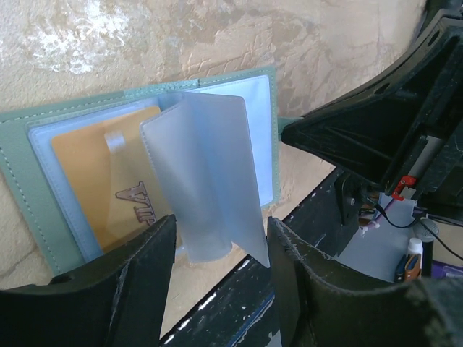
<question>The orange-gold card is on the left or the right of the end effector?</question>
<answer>left</answer>
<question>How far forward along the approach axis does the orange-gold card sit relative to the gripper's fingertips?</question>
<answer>roughly 0.014 metres</answer>
